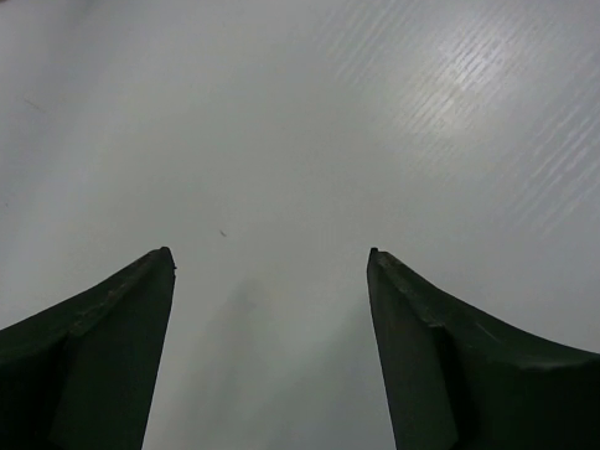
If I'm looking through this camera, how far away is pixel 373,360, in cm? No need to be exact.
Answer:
22 cm.
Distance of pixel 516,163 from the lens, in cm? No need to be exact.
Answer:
21 cm.
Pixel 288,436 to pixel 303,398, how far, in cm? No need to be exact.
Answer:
2 cm.
